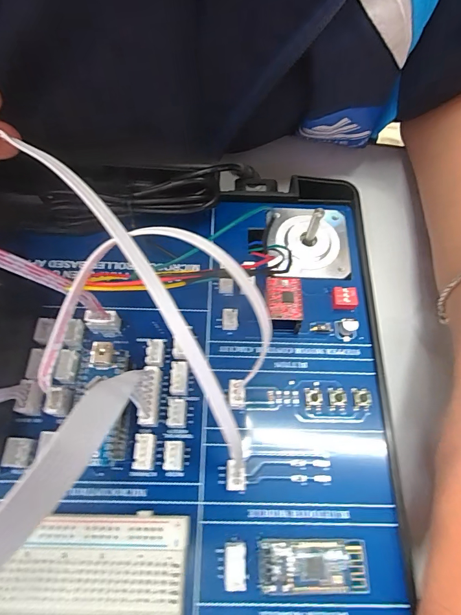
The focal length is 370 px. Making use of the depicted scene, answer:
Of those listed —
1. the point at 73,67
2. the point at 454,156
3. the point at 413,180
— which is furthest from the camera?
the point at 413,180

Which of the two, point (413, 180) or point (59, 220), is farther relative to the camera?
point (413, 180)

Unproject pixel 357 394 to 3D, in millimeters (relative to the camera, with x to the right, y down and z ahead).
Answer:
(54, 37, 158)

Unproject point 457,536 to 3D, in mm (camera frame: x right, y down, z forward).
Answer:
(73, 74, 120)

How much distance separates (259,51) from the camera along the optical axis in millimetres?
163

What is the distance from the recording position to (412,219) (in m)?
0.246

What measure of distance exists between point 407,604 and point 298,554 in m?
0.041

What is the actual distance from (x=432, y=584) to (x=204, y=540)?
77mm

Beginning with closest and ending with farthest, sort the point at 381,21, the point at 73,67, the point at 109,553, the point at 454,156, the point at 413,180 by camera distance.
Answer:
the point at 109,553 → the point at 381,21 → the point at 73,67 → the point at 454,156 → the point at 413,180

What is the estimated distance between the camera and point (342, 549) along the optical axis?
0.438 feet

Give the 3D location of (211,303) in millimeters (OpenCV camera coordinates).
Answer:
(-9, -2, 177)

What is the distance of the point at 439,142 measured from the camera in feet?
0.726

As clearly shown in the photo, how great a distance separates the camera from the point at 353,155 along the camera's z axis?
271 millimetres

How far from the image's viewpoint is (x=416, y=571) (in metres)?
0.134

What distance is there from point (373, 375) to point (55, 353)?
12.9 centimetres

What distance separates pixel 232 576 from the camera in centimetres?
12.8

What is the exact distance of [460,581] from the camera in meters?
0.115

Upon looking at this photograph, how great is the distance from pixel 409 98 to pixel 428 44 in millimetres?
34

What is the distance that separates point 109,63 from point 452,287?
195 mm

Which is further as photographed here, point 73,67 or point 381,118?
point 381,118

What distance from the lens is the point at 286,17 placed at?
149 mm

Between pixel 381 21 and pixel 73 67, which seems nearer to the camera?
pixel 381 21
